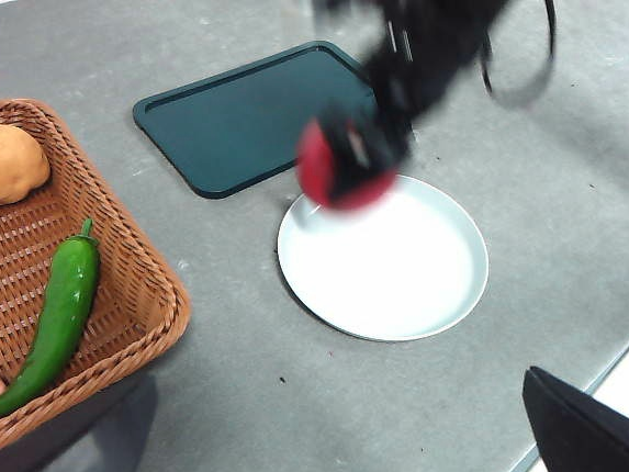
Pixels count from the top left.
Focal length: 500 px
Measure how far the tomato near (339, 166) sits above or below the gripper's centerline in the wrist view. Give it in millimetres. Roughly is fine. Spell it out. Up by eight millimetres.
From the camera, how far is the tomato near (339, 166) in millimetres? Roughly is fine. Spell it out. Three hundred seventy-nine millimetres.
How far ahead, along the approach direction, is the green pepper near (60, 312) from the gripper fingers in millimetres? Roughly is fine. Spell it out. Two hundred twelve millimetres.
